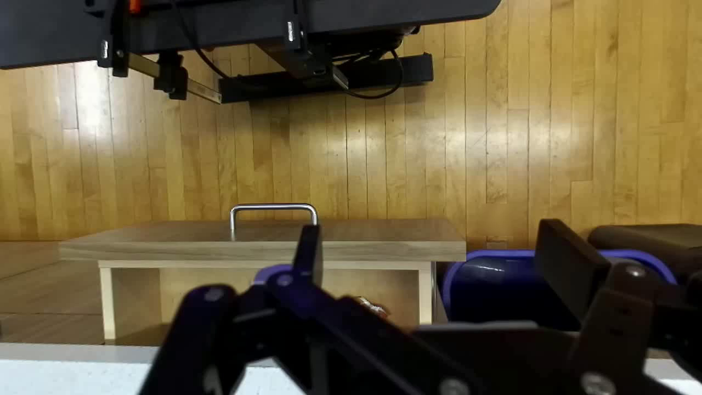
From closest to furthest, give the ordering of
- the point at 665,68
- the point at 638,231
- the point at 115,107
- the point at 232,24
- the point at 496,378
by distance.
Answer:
the point at 496,378
the point at 232,24
the point at 638,231
the point at 665,68
the point at 115,107

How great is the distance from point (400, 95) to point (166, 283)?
0.85 m

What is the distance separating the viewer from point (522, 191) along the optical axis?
1153mm

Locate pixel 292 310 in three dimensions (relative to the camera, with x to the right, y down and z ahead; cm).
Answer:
(-1.5, 2.9, 9.8)

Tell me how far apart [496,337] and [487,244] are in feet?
3.77

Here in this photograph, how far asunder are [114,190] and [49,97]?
0.37 meters

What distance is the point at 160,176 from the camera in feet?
4.20

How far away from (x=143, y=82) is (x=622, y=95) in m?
1.41

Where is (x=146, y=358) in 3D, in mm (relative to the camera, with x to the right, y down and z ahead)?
(-204, 163, 393)

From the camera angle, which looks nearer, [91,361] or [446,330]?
[446,330]

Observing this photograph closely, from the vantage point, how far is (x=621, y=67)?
1.10 meters

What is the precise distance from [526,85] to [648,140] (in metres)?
0.36

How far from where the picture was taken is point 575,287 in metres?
0.13

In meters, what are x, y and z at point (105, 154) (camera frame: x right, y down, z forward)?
(-0.806, -0.122, 1.296)

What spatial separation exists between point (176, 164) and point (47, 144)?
0.45 meters

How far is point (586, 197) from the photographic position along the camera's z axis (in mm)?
1135

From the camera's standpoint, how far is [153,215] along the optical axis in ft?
4.24

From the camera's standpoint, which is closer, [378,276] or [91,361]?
[91,361]

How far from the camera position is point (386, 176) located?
1.19m

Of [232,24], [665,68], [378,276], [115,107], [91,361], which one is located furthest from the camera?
[115,107]

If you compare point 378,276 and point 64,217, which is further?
point 64,217

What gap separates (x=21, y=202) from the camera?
134.1 cm

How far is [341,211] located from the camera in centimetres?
121.9
